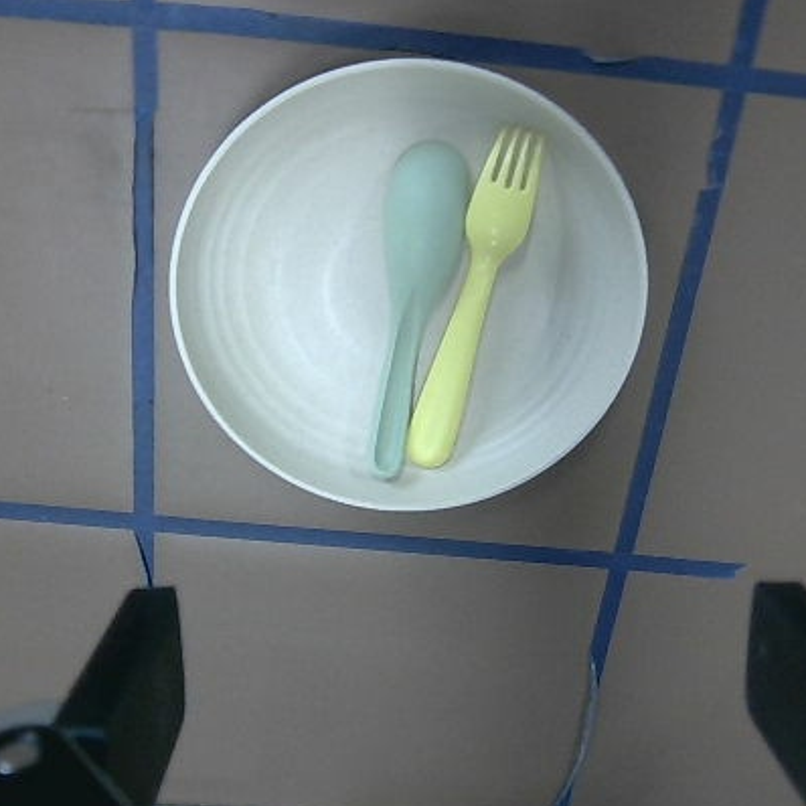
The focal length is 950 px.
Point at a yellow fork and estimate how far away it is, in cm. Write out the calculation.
Pixel: (503, 203)
Edges: (417, 462), (527, 130)
Apparent span = √((527 − 417)² + (462 − 130)²) = 350 px
True span ≈ 15.3 cm
Depth = focal length × true span ÷ apparent span = 950 × 15.3 ÷ 350 = 41.5 cm
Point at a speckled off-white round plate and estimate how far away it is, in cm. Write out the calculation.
Pixel: (278, 250)
Edges: (171, 284), (647, 284)
Apparent span = 647 − 171 = 476 px
True span ≈ 19.7 cm
Depth = focal length × true span ÷ apparent span = 950 × 19.7 ÷ 476 = 39.3 cm
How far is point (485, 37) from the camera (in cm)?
37.7
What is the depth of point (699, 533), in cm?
47.3
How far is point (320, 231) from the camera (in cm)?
40.7
